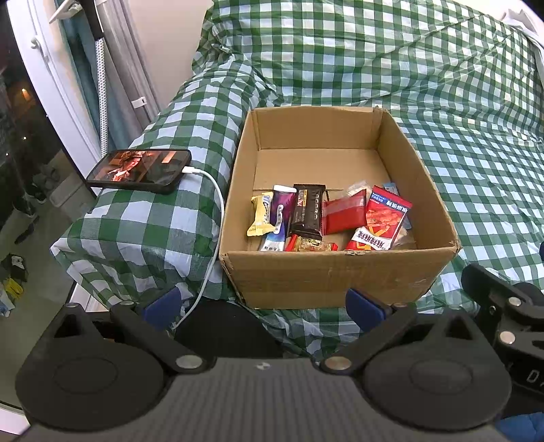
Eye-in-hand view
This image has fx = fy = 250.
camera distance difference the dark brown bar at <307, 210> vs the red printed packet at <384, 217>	0.065 meters
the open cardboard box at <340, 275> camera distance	0.268 meters
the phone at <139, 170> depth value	0.299 meters
